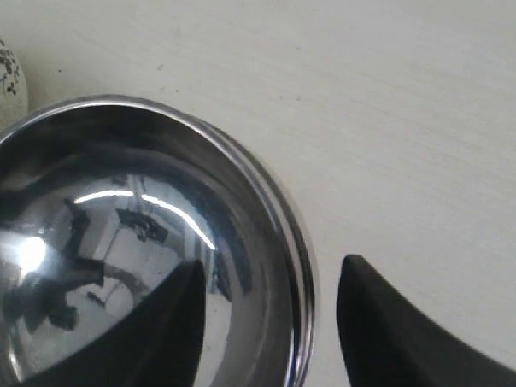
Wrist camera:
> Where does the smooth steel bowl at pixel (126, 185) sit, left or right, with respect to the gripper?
left
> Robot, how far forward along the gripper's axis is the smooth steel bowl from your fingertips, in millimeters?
about 43 mm
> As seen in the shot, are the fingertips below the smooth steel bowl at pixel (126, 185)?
yes
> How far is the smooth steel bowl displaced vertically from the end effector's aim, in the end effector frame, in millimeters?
up: 14 mm
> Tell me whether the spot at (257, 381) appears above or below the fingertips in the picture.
below
